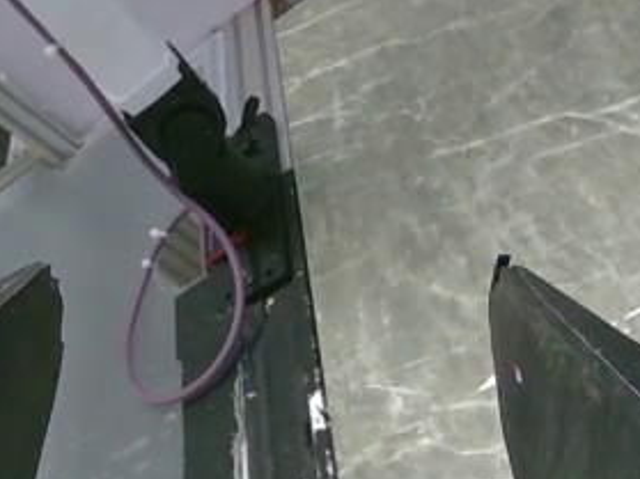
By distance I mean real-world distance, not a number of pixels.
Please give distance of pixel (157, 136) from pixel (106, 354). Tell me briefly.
Around 21.9 centimetres.

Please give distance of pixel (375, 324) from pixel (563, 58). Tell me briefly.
Around 22.9 centimetres.

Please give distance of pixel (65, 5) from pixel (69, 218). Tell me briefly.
Around 39.2 centimetres.

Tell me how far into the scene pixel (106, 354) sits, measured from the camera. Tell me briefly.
Roughly 76.8 centimetres.

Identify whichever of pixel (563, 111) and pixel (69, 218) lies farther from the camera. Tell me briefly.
Pixel (69, 218), it's more distant.

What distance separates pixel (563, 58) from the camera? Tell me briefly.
About 62.9 centimetres from the camera.

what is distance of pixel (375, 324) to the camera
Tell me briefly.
About 60.5 centimetres from the camera.

